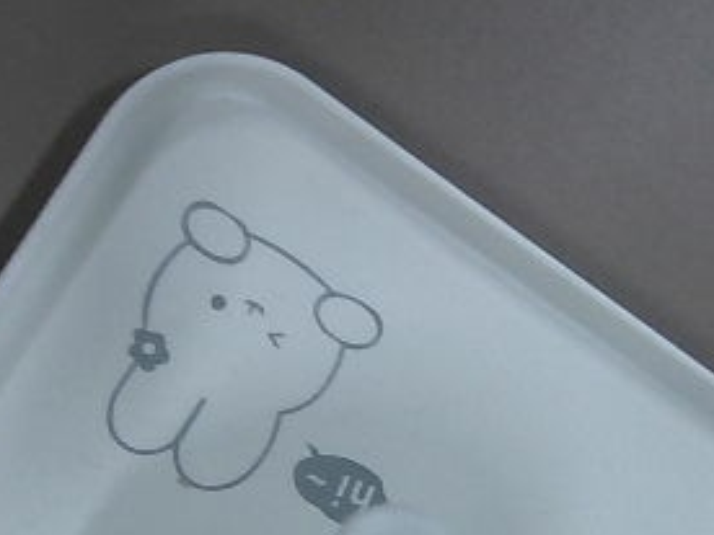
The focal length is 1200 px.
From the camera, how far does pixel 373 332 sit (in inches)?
12.52

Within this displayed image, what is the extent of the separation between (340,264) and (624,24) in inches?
4.20

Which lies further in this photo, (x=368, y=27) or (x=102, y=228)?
(x=368, y=27)

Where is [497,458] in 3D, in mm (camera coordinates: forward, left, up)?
(330, -39, -53)

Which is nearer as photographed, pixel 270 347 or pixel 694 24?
pixel 270 347

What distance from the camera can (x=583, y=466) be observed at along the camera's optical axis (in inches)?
13.35

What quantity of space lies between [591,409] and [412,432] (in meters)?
0.05

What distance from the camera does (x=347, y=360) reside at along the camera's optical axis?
316 mm

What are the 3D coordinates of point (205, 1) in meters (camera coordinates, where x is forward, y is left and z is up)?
(0.303, 0.038, 0.066)

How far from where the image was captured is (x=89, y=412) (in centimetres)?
29.3

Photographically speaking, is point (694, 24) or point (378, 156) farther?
point (694, 24)

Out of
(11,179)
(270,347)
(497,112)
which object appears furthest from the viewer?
(497,112)

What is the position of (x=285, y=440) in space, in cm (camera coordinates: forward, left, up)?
(31.0, 1.8, -4.5)

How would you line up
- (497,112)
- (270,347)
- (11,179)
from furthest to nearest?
1. (497,112)
2. (270,347)
3. (11,179)

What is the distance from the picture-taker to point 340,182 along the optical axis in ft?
1.03

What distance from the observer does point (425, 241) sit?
0.32 m

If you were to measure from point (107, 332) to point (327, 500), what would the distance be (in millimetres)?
73

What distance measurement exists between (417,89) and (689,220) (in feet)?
0.30

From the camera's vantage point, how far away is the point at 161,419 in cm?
29.9

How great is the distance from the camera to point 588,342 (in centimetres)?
33.7

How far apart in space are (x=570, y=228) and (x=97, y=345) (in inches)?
5.30

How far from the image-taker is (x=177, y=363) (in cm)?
30.0

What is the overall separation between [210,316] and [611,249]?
0.384 feet
